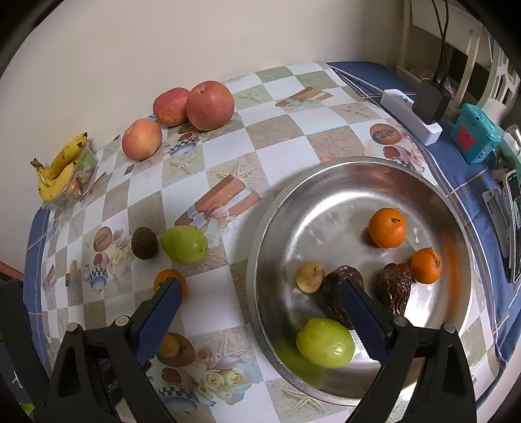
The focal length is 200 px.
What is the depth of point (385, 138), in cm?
21.4
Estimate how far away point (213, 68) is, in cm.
31.6
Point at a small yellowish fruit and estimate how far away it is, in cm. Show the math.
Pixel: (310, 276)
Opposite edges: (302, 291), (315, 262)
Span in the image = sqrt((315 - 302)**2 + (291 - 262)**2) = 32 px
Actual span ~ 2.7 cm
Distance = focal length * actual span / span in the image = 200 * 2.7 / 32 = 16.9 cm
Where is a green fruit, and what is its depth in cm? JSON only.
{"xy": [325, 342], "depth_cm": 12.3}
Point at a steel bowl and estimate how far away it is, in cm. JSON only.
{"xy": [325, 182], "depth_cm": 19.0}
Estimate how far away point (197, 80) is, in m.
0.329
